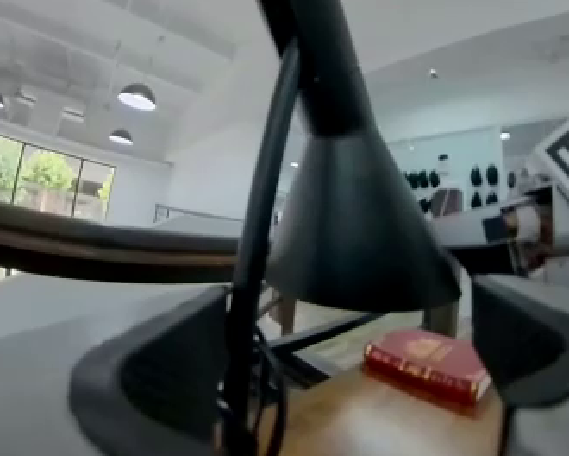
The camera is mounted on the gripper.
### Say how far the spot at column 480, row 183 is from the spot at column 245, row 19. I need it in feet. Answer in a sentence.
It's about 15.4 feet.

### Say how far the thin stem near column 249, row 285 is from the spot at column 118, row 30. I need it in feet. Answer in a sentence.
It's about 19.2 feet.

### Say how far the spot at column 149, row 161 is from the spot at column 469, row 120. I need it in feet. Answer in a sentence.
It's about 26.0 feet.

